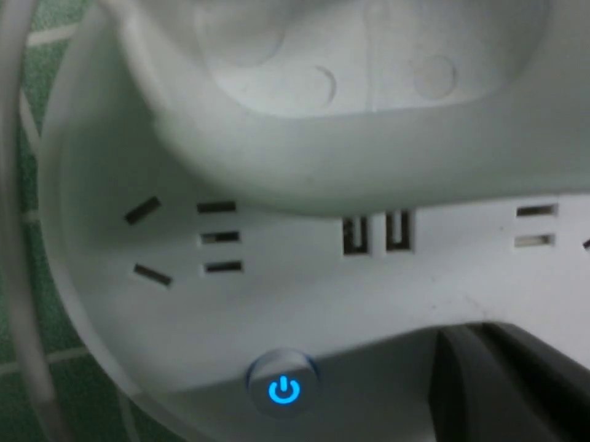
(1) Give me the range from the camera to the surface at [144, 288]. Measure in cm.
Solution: 11.0 centimetres
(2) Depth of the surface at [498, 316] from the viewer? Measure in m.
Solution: 0.120 metres
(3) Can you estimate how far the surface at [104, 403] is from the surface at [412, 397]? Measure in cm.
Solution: 8.3 centimetres
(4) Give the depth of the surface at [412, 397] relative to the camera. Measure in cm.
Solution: 12.4 centimetres
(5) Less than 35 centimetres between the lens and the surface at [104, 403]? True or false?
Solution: true
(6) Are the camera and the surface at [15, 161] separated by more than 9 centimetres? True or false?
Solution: true
